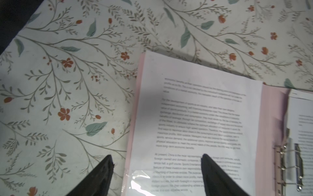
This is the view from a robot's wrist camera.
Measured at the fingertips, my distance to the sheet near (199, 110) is 0.123 m.
